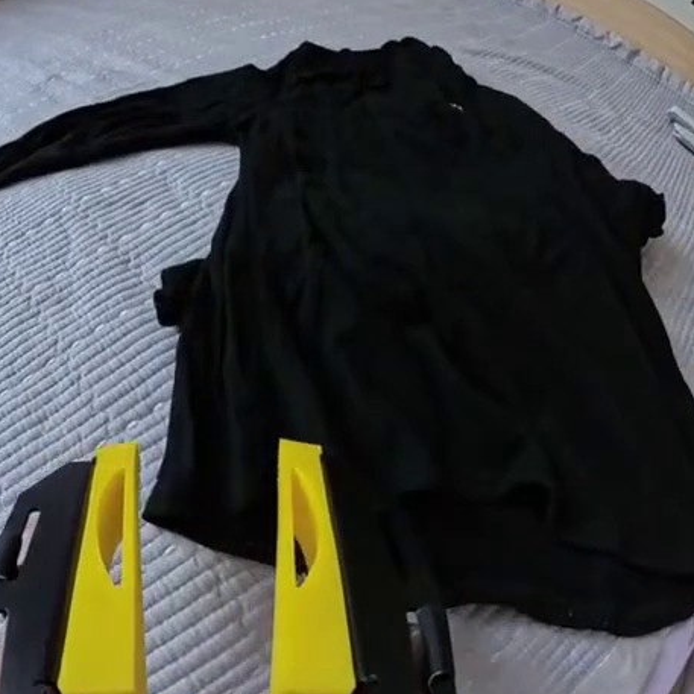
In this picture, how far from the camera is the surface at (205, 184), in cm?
33 cm.
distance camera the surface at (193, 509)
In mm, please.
175 mm.
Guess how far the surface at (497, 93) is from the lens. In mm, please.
501 mm.
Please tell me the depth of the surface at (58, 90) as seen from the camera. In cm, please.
44 cm.
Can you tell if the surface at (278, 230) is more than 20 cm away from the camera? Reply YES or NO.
YES.
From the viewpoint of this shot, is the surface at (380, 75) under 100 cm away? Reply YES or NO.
YES.
